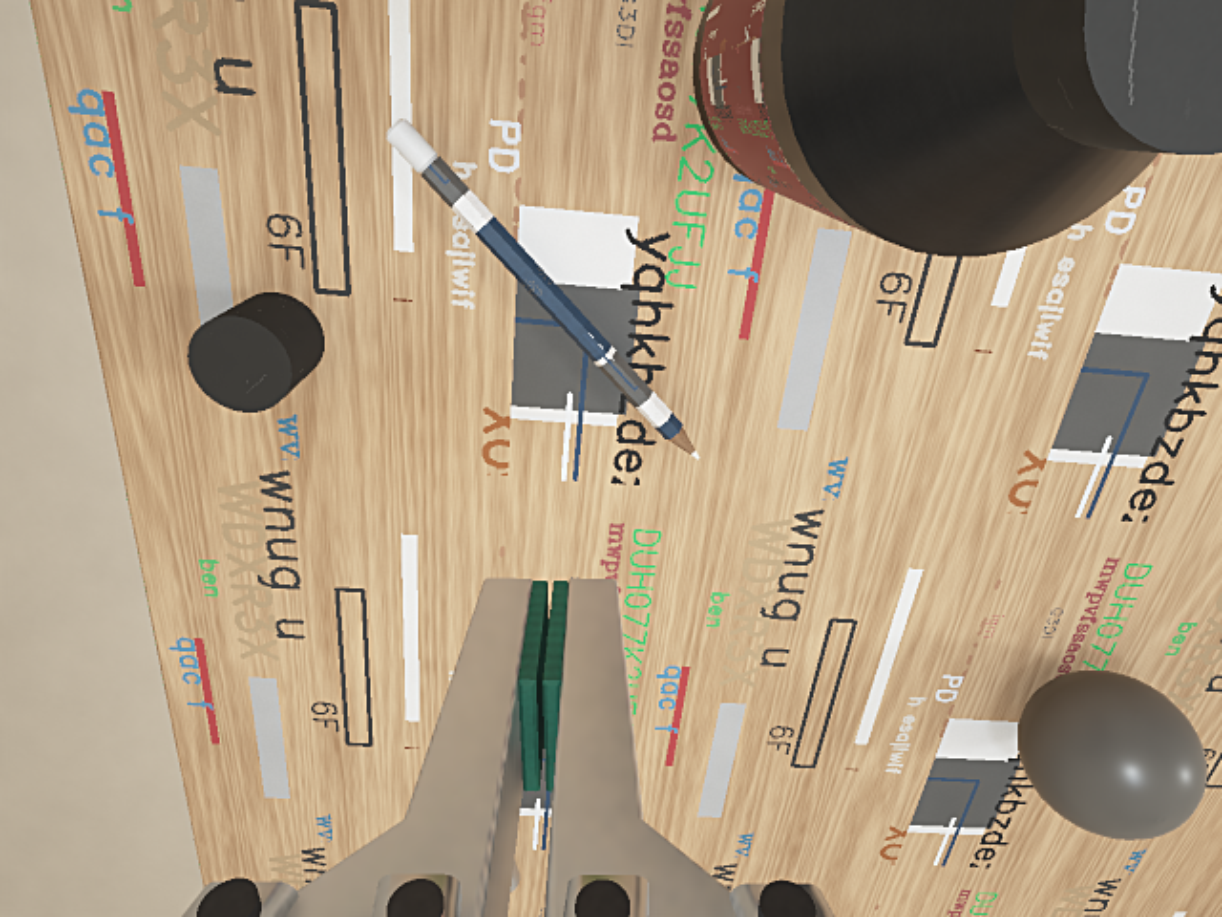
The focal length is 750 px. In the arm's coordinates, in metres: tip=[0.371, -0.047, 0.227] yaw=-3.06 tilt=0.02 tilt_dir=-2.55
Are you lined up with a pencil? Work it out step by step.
Pencil: at (535, 279)
Where the gripper would land: (570, 360)
Error right in the image ≈ -0.010 m
Error up in the image ≈ 0.026 m
Image right, in the arm's axes = (cos(yaw), sin(yaw)) = (cos(-3.06), sin(-3.06)) = (-0.997, -0.082)
Image up, in the arm's axes = (-sin(yaw), cos(yaw)) = (0.082, -0.997)
Move = error right × image right + error up × image up = -0.010 × (-0.997, -0.082) + 0.026 × (0.082, -0.997) = (0.012, -0.025) m
New position = tip + move = (0.371, -0.047) + (0.012, -0.025) = (0.383, -0.072) m
Distance to move = √(0.012² + (-0.025)²) = 0.028 m
Lined up (within 0.02 m)? 0.028 ≥ 0.02, so no
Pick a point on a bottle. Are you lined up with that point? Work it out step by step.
Bottle: at (957, 107)
Where the gripper would land: (570, 360)
Error right in the image ≈ 0.051 m
Error up in the image ≈ 0.071 m
Image right, in the arm's axes = (cos(yaw), sin(yaw)) = (cos(-3.06), sin(-3.06)) = (-0.997, -0.082)
Image up, in the arm's axes = (-sin(yaw), cos(yaw)) = (0.082, -0.997)
Move = error right × image right + error up × image up = 0.051 × (-0.997, -0.082) + 0.071 × (0.082, -0.997) = (-0.045, -0.075) m
New position = tip + move = (0.371, -0.047) + (-0.045, -0.075) = (0.326, -0.122) m
Distance to move = √((-0.045)² + (-0.075)²) = 0.087 m
Lined up (within 0.02 m)? 0.087 ≥ 0.02, so no
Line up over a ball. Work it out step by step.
Ball: at (1112, 755)
Where the gripper would land: (570, 360)
Error right in the image ≈ 0.178 m
Error up in the image ≈ -0.120 m
Image right, in the arm's axes = (cos(yaw), sin(yaw)) = (cos(-3.06), sin(-3.06)) = (-0.997, -0.082)
Image up, in the arm's axes = (-sin(yaw), cos(yaw)) = (0.082, -0.997)
Move = error right × image right + error up × image up = 0.178 × (-0.997, -0.082) + (-0.120) × (0.082, -0.997) = (-0.187, 0.105) m
New position = tip + move = (0.371, -0.047) + (-0.187, 0.105) = (0.184, 0.058) m
Distance to move = √((-0.187)² + 0.105²) = 0.214 m
Lined up before the move (within 0.02 m)? 0.214 ≥ 0.02, so no
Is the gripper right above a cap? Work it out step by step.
Cap: at (256, 352)
Where the gripper would land: (570, 360)
Error right in the image ≈ -0.082 m
Error up in the image ≈ 0.011 m
Image right, in the arm's axes = (cos(yaw), sin(yaw)) = (cos(-3.06), sin(-3.06)) = (-0.997, -0.082)
Image up, in the arm's axes = (-sin(yaw), cos(yaw)) = (0.082, -0.997)
Move = error right × image right + error up × image up = -0.082 × (-0.997, -0.082) + 0.011 × (0.082, -0.997) = (0.083, -0.004) m
New position = tip + move = (0.371, -0.047) + (0.083, -0.004) = (0.454, -0.051) m
Distance to move = √(0.083² + (-0.004)²) = 0.083 m
Lined up (within 0.02 m)? 0.083 ≥ 0.02, so no
